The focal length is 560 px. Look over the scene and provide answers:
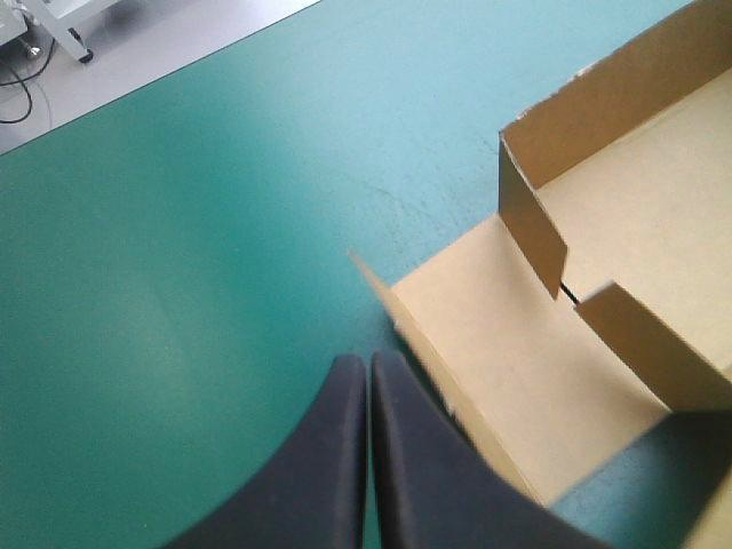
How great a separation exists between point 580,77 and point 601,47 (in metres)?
0.168

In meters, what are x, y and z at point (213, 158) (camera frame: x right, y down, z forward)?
(-0.145, -0.087, 0.557)

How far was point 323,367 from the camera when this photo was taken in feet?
1.454

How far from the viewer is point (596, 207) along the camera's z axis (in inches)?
17.58

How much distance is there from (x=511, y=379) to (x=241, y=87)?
1.294ft

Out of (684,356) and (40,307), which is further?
(40,307)

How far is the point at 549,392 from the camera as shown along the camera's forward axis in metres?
0.398

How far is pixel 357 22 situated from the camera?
23.49 inches

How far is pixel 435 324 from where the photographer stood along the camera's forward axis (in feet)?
1.423

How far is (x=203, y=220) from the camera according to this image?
0.527 meters

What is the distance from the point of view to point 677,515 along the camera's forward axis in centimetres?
35.8

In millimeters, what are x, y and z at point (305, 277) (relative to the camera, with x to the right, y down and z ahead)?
(-47, 26, 480)

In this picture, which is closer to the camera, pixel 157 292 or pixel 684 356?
pixel 684 356

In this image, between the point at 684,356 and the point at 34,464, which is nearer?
the point at 684,356

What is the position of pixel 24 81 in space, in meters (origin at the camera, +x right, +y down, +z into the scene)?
(-1.193, -0.585, 2.027)

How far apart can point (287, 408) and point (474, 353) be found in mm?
148

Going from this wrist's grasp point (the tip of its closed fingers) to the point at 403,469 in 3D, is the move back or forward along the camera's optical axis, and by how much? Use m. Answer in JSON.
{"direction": "back", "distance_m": 0.045}

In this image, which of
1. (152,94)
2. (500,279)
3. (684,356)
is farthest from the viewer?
(152,94)

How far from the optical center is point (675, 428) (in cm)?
37.7

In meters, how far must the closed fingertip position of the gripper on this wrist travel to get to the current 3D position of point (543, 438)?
0.311

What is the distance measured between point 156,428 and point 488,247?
300 mm

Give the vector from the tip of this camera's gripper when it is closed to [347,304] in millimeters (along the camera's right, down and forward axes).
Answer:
(-13, 16, 342)

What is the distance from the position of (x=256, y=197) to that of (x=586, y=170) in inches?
11.32

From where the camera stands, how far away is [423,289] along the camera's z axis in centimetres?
44.8

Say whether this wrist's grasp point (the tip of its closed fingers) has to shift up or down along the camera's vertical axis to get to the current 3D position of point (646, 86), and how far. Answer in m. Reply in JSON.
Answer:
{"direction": "up", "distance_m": 0.152}

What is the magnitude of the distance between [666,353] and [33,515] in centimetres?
46.5

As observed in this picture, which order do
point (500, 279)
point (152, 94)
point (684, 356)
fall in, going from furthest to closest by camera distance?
point (152, 94)
point (500, 279)
point (684, 356)
